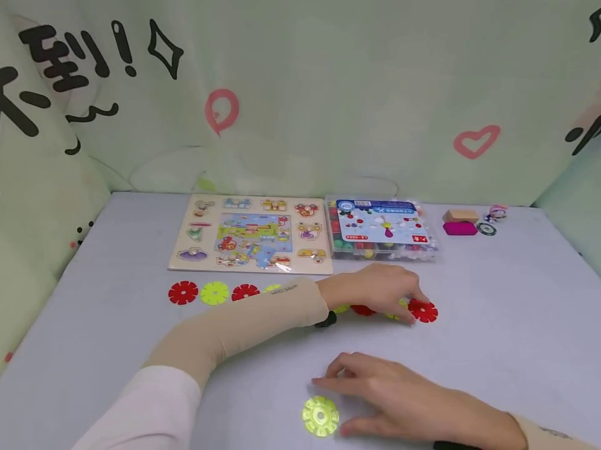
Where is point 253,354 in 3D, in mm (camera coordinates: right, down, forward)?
(-71, 213, 450)

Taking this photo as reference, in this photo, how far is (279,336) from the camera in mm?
457

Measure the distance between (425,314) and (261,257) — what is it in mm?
301

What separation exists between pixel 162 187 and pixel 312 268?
392 millimetres

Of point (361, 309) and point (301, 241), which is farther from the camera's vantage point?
point (301, 241)

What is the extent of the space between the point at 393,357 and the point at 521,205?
1.795 ft

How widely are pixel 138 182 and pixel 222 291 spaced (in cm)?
35.5

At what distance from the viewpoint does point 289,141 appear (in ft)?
2.009

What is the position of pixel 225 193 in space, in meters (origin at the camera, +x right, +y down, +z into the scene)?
(-0.172, -0.080, 0.687)

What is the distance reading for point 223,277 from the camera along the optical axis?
20.97 inches

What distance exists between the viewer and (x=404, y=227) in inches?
24.31

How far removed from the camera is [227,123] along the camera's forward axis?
578 millimetres

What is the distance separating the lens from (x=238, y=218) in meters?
0.636

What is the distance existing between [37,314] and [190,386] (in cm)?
33.2

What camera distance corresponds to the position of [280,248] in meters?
0.592

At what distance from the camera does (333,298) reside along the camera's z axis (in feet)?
1.345

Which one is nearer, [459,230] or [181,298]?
[181,298]

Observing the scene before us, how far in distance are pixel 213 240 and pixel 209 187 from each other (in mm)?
161

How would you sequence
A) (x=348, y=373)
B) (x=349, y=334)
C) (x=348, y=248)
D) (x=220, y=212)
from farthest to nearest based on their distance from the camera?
(x=220, y=212) → (x=348, y=248) → (x=349, y=334) → (x=348, y=373)

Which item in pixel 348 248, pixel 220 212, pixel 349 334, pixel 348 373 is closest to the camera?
pixel 348 373

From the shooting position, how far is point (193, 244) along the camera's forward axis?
22.56 inches

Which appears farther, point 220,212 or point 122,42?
point 220,212

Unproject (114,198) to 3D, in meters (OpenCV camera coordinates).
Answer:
(-0.415, -0.064, 0.650)
